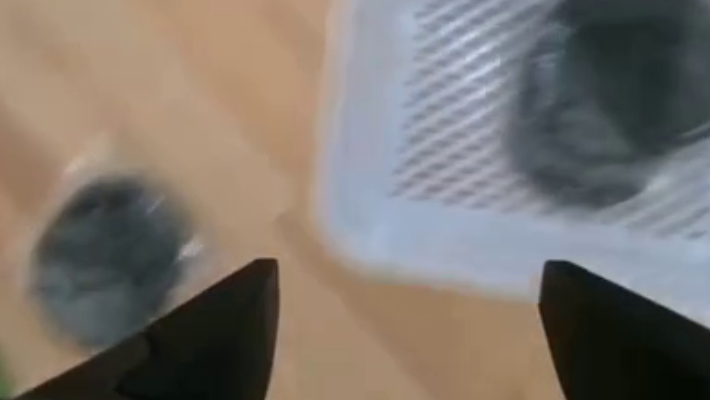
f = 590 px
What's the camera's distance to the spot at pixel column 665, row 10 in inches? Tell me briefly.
About 10.3 inches.

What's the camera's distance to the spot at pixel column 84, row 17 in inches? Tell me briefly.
About 12.7 inches.

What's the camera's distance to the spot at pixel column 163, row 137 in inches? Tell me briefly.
About 12.6 inches.

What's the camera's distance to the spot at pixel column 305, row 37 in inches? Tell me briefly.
About 12.1 inches.

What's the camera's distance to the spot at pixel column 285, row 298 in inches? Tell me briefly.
About 12.5 inches.

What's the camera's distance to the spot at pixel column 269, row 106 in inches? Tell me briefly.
About 12.3 inches.

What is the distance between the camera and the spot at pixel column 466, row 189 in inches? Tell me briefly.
Estimated at 11.6 inches.

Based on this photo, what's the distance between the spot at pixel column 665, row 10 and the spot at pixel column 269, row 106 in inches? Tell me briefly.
Somewhere around 7.7 inches.

